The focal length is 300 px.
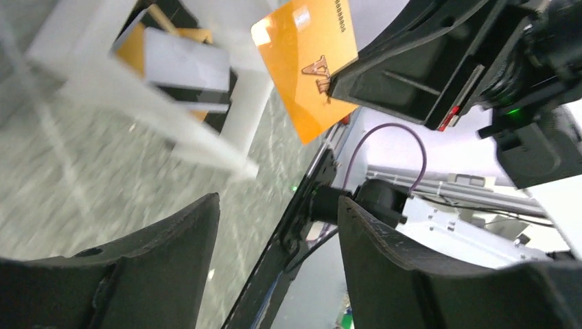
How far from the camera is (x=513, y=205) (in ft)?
2.152

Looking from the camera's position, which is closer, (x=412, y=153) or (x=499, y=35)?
(x=499, y=35)

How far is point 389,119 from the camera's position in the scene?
0.686 metres

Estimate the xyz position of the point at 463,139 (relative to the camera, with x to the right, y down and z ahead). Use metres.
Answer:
(0.374, -0.058, 0.634)

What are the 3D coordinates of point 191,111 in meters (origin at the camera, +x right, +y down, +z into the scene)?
(-0.081, -0.045, 0.241)

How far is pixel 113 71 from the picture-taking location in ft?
0.403

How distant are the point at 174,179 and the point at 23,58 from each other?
13.0 centimetres

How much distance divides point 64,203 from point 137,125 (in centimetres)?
7.1

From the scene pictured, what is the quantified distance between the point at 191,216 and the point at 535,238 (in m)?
0.781

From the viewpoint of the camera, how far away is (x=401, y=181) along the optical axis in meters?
0.783

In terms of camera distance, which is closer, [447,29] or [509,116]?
[447,29]

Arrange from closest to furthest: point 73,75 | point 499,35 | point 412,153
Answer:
point 73,75 < point 499,35 < point 412,153

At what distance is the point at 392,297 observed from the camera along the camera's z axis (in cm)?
7.0

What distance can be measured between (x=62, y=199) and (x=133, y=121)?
0.226 ft

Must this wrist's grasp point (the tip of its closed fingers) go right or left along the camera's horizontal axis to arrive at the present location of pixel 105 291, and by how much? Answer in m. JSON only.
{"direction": "left", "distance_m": 0.031}

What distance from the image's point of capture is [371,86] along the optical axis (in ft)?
0.616

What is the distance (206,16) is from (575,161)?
0.328 meters

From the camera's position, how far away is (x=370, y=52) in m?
0.181

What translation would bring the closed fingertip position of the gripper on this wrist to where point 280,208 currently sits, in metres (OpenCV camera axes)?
(-0.008, 0.044, 0.282)

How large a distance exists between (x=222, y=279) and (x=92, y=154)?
20.6 centimetres

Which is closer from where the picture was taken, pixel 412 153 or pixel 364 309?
pixel 364 309

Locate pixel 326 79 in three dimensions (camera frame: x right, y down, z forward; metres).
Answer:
(0.021, -0.051, 0.175)

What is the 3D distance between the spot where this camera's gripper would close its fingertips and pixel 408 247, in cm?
7.7

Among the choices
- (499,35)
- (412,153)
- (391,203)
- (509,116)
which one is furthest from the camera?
(412,153)

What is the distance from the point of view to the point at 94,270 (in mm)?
55

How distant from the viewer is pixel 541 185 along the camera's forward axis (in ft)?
0.918

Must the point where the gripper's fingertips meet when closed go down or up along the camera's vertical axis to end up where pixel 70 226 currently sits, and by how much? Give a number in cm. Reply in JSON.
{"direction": "down", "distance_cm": 2.2}
